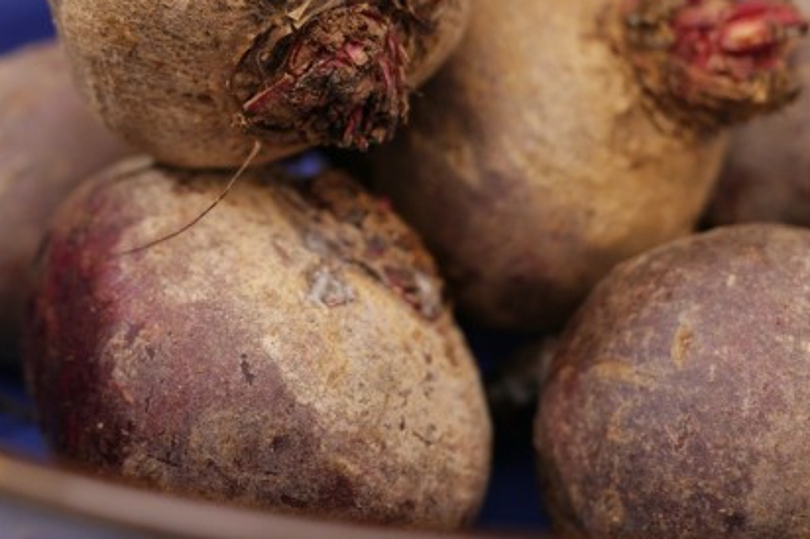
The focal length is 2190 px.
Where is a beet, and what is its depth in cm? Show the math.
Location: (254, 349)
Endpoints: (38, 266), (486, 435)
Span in the image = sqrt((486 - 38)^2 + (435 - 266)^2) = 479 px
True span ≈ 7.9 cm
Depth = focal length * true span / span in the image = 2190 * 7.9 / 479 = 36.1 cm
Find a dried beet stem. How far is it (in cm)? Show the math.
Location: (710, 50)
Endpoints: (616, 20), (795, 75)
Span in the image = sqrt((795 - 616)^2 + (75 - 20)^2) = 187 px
True span ≈ 3.4 cm
Depth = focal length * true span / span in the image = 2190 * 3.4 / 187 = 39.8 cm
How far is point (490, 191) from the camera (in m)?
0.39
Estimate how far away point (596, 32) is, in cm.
40.7
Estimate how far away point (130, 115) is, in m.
0.37
